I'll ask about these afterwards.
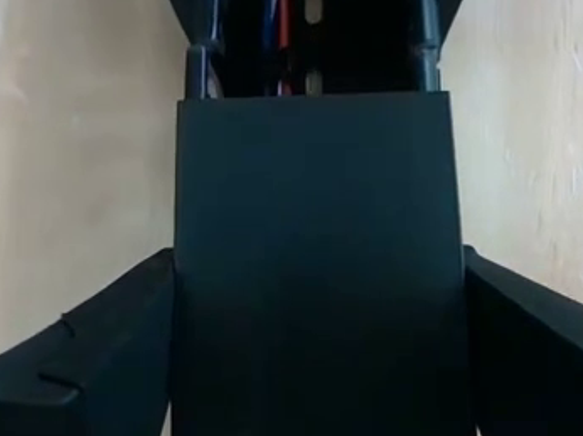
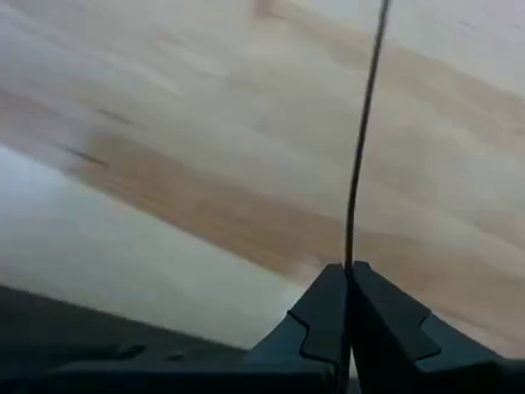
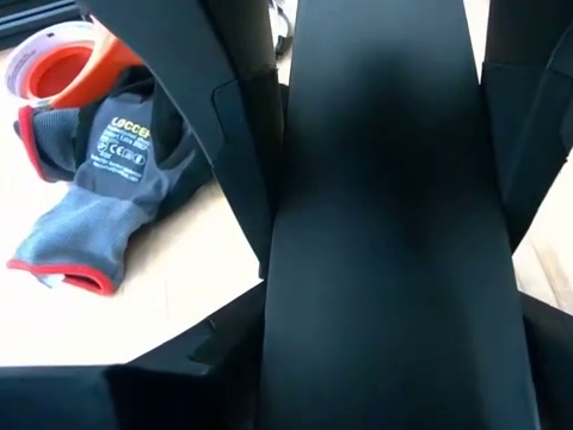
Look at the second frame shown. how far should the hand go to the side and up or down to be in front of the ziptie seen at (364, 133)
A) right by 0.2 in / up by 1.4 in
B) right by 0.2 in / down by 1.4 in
A)
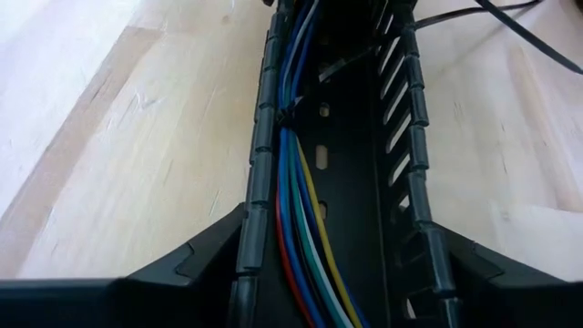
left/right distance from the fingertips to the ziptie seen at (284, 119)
Left by 0.5 in
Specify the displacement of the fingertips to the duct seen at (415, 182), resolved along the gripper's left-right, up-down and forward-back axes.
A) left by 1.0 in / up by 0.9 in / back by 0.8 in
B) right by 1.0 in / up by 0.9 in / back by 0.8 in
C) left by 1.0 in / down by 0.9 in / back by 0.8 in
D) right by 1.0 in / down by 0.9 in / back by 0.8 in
B)
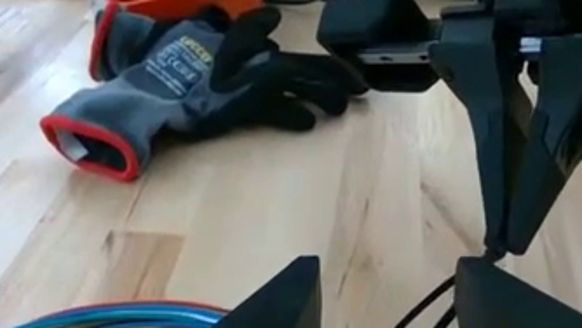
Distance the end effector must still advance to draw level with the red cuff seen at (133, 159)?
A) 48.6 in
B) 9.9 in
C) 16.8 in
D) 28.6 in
B)
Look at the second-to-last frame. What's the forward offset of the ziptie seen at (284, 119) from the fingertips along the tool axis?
0.5 in
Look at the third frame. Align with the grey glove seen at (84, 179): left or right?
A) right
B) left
B)
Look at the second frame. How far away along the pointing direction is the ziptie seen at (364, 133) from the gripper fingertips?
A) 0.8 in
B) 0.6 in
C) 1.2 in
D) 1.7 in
D)
